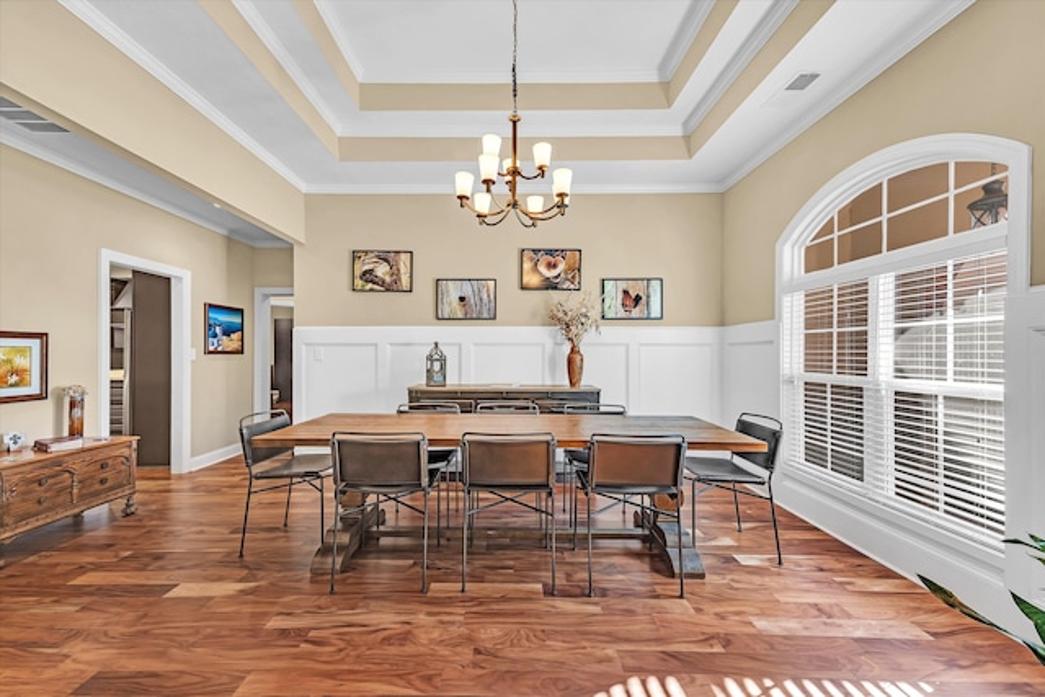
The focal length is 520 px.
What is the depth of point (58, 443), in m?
3.422
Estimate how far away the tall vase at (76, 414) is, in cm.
383.8
